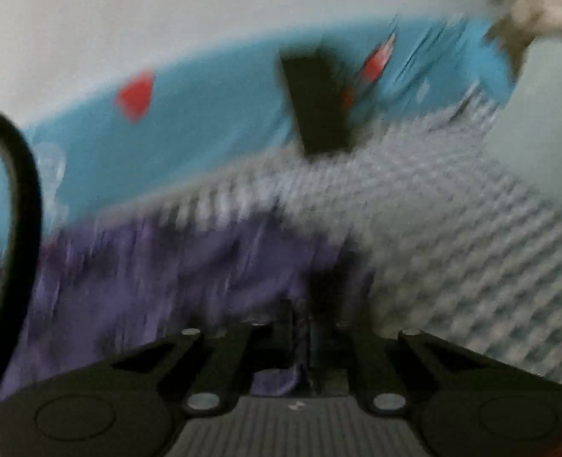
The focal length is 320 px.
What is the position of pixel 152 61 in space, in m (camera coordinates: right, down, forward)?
(-0.211, -0.270, 0.432)

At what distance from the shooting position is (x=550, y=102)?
235mm

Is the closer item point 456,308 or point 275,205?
point 456,308

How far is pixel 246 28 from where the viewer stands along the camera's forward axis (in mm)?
440

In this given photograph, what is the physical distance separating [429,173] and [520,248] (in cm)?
14.3

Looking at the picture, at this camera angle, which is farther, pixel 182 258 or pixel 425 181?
pixel 425 181

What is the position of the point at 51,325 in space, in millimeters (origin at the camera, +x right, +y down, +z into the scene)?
(-254, 104, 268)

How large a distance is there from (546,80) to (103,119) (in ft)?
1.887

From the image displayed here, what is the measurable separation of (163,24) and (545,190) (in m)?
0.571

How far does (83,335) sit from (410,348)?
300 millimetres

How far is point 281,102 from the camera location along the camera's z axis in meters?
0.420

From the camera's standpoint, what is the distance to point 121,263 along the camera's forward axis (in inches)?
12.12

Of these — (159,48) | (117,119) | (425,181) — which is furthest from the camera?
(159,48)

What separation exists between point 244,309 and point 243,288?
0.65 inches

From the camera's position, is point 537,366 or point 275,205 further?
point 275,205

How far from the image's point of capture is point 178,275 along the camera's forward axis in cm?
27.4

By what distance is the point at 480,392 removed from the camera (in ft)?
0.169

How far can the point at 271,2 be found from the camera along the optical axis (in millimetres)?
421

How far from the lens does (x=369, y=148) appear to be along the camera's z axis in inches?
15.99

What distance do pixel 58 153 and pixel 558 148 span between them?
63.7 centimetres

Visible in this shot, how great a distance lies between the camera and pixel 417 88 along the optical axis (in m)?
0.446

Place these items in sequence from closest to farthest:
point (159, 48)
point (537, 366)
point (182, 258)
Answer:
point (537, 366), point (182, 258), point (159, 48)

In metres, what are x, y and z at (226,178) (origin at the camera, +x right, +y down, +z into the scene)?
(-0.073, -0.067, 0.414)
